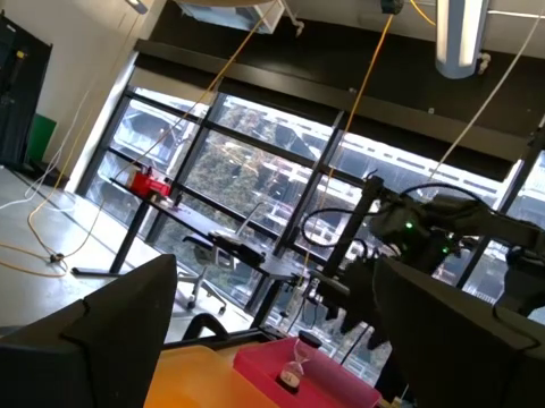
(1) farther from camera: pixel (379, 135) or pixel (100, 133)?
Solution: Pixel (100, 133).
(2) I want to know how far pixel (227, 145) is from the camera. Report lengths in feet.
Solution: ~13 feet.
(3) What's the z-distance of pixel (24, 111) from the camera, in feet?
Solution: ~14 feet.
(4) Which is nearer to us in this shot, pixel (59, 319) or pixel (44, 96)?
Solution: Pixel (59, 319).
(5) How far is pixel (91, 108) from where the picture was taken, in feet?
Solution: ~16 feet.
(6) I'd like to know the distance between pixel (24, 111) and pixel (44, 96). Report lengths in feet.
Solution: ~1 foot.
